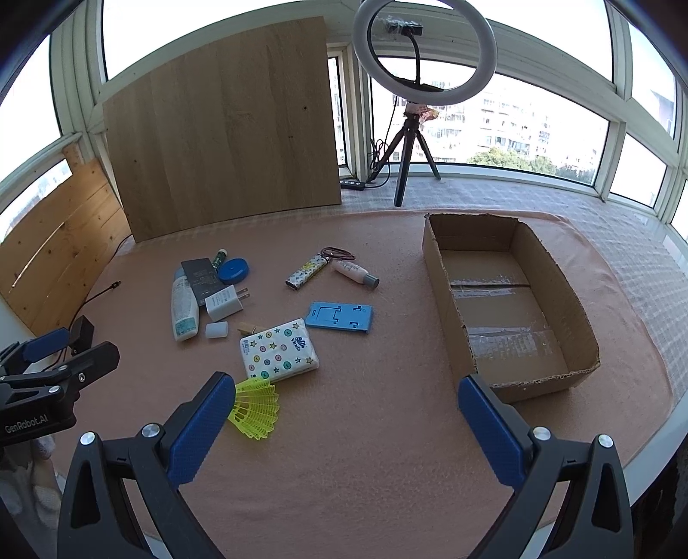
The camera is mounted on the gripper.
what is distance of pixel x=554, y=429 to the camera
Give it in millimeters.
195 mm
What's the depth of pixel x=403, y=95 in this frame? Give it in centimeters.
38.3 cm
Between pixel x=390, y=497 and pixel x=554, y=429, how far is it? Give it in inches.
7.5 in
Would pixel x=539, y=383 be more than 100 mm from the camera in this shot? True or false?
true
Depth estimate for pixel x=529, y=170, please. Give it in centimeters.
60.0 cm
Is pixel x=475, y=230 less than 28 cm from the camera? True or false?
false
